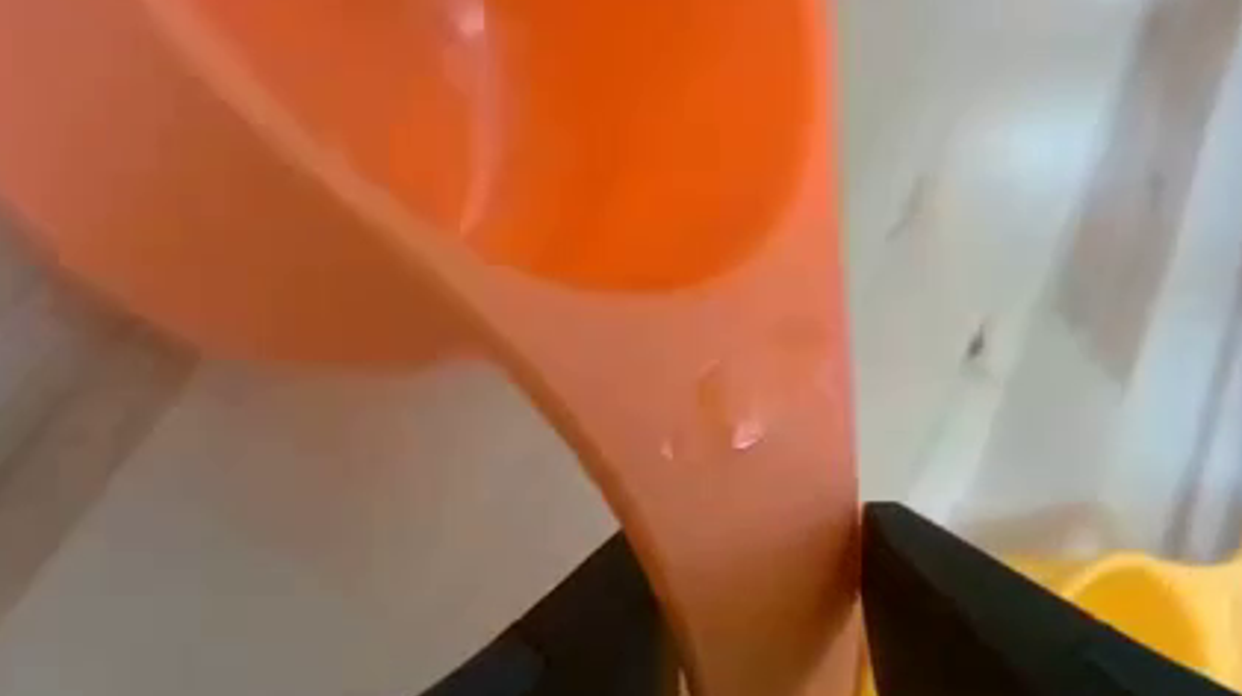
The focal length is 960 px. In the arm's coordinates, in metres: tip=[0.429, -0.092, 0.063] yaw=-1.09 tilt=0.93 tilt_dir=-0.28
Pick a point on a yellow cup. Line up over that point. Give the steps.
Yellow cup: at (1199, 611)
Where the gripper would land: (546, 568)
Gap right in the image ≈ 0.121 m
Gap up in the image ≈ -0.006 m
Image right, in the arm's axes = (cos(yaw), sin(yaw)) = (cos(-1.09), sin(-1.09)) = (0.462, -0.887)
Image up, in the arm's axes = (-sin(yaw), cos(yaw)) = (0.887, 0.462)
Move = gap right * image right + gap up * image up = 0.121 * (0.462, -0.887) + (-0.006) * (0.887, 0.462) = (0.051, -0.110) m
Goal = tip + move = (0.429, -0.092) + (0.051, -0.110) = (0.480, -0.202) m
Length of the move = sqrt(0.051^2 + (-0.110)^2) = 0.121 m
Already lined up (within 0.02 m)? 0.121 >= 0.02, so no
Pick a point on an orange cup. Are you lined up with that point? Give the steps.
Orange cup: at (382, 92)
Where the gripper would land: (546, 568)
Gap right in the image ≈ -0.035 m
Gap up in the image ≈ 0.060 m
Image right, in the arm's axes = (cos(yaw), sin(yaw)) = (cos(-1.09), sin(-1.09)) = (0.462, -0.887)
Image up, in the arm's axes = (-sin(yaw), cos(yaw)) = (0.887, 0.462)
Move = gap right * image right + gap up * image up = -0.035 * (0.462, -0.887) + 0.060 * (0.887, 0.462) = (0.037, 0.059) m
Goal = tip + move = (0.429, -0.092) + (0.037, 0.059) = (0.466, -0.033) m
Length of the move = sqrt(0.037^2 + 0.059^2) = 0.070 m
Lined up (within 0.02 m)? 0.070 >= 0.02, so no
